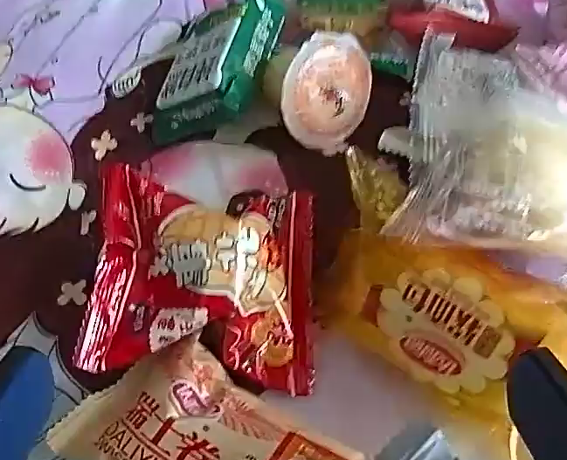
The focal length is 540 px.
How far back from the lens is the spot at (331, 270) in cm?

18.5

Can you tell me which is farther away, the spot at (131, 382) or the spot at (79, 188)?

spot at (79, 188)

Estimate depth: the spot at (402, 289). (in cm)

14.7

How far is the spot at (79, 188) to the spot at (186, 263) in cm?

10.5

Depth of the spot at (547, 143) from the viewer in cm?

14.6

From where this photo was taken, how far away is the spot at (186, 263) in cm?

15.6

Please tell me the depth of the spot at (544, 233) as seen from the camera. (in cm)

14.7

